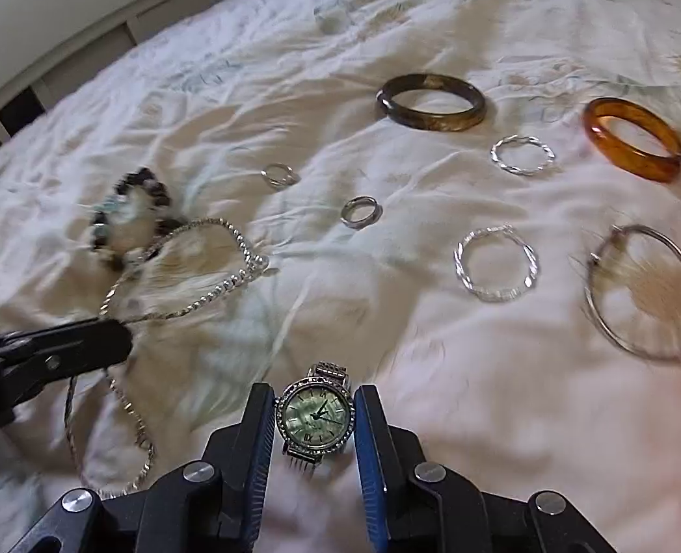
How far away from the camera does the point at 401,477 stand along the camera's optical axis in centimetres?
7.7

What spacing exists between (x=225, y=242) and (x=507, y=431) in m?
0.166

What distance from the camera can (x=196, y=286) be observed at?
0.631 feet

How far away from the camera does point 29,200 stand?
31.1cm

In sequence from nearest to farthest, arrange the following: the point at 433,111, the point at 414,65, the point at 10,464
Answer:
the point at 10,464
the point at 433,111
the point at 414,65

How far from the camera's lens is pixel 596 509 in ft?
0.317

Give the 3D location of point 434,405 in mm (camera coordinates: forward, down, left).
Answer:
(131, 44, -33)

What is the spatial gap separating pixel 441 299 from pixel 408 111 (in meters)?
0.139

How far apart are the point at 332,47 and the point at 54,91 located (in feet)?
4.183

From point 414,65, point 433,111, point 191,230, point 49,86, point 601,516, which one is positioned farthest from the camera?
point 49,86

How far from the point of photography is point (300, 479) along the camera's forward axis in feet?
0.404

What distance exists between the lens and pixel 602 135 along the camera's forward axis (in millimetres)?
187

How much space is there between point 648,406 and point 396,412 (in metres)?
0.100

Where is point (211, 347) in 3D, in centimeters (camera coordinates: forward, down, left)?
(16.6, 3.1, 5.6)

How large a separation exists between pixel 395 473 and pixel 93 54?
5.346 ft

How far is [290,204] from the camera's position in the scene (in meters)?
0.224

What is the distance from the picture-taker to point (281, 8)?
0.602 meters

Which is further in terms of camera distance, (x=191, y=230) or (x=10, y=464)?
(x=191, y=230)

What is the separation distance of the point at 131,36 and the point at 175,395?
63.88 inches

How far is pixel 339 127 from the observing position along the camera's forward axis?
0.860 feet

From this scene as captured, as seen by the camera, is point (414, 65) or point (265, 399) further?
point (414, 65)

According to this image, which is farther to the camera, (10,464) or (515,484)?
(10,464)

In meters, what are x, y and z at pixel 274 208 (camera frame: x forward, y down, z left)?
(0.224, -0.039, 0.037)
